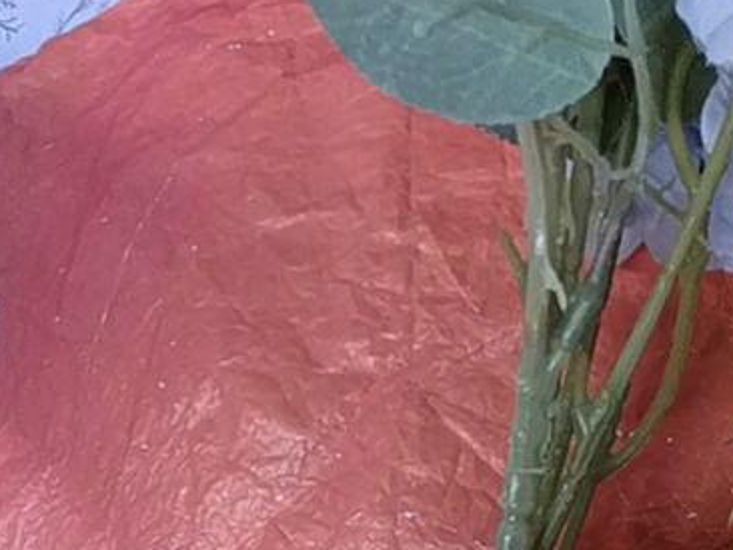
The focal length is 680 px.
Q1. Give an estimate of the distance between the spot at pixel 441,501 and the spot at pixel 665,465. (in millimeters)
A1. About 44mm.

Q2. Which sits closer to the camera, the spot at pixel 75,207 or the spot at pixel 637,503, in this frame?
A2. The spot at pixel 637,503.

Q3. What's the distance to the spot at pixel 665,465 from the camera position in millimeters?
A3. About 111mm.

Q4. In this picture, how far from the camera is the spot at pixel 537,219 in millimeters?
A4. About 90mm.

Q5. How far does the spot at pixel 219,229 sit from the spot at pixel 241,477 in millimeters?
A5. About 59mm.

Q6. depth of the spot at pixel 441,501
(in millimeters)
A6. About 127mm.

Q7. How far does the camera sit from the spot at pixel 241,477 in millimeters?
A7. About 146mm.

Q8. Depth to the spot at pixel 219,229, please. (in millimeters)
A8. About 162mm.

